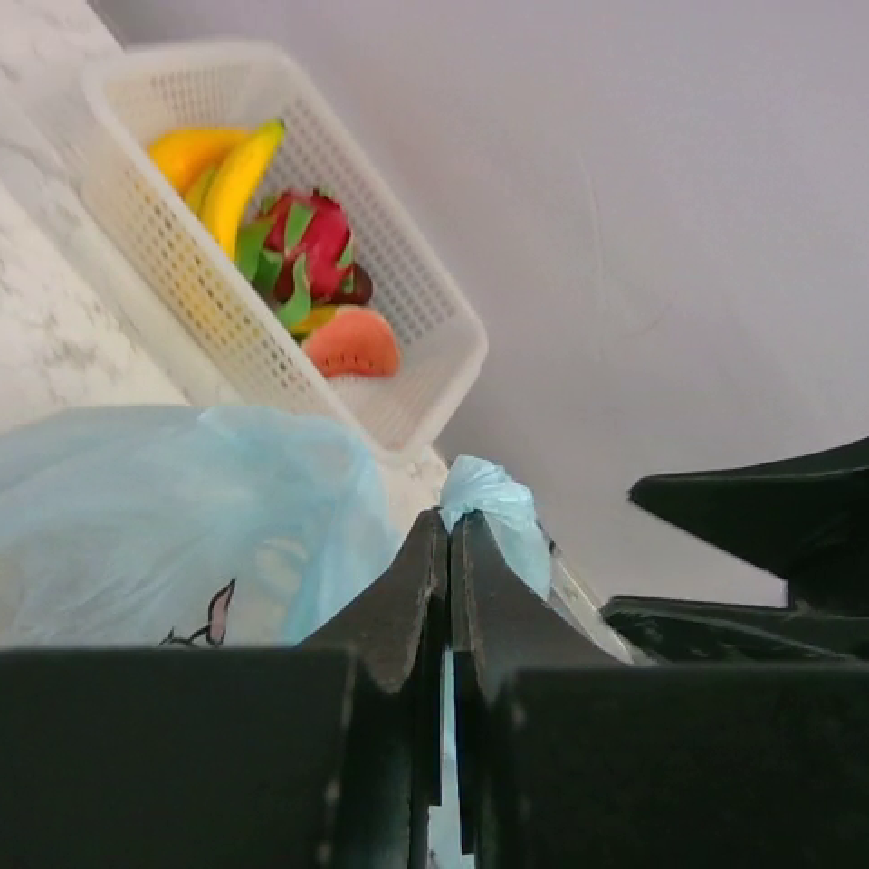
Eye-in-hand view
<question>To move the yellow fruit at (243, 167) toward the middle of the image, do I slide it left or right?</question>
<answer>right</answer>
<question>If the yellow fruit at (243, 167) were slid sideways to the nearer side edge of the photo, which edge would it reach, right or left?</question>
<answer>left</answer>
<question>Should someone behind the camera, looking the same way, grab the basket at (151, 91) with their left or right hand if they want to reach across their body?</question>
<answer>right</answer>
